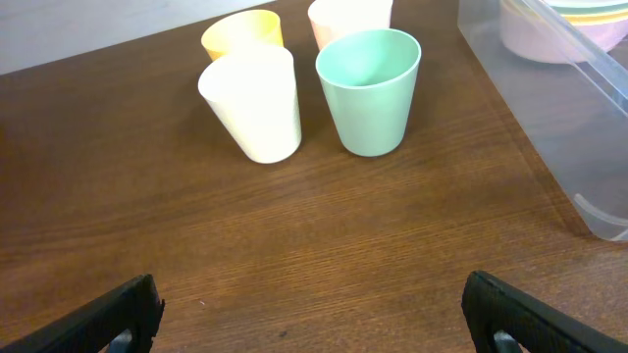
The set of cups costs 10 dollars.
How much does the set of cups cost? 10 dollars
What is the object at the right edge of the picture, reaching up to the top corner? It is a clear plastic bin with some colorful bowl-like items in it.
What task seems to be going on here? The gripper may be about to pick up or sort the cups, though it isn't holding anything yet.
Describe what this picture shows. Four pastel-colored cups stand on a dark brown wooden surface beside a clear plastic bin, with two black gripper fingers at the bottom of the view.
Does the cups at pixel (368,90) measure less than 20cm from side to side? yep
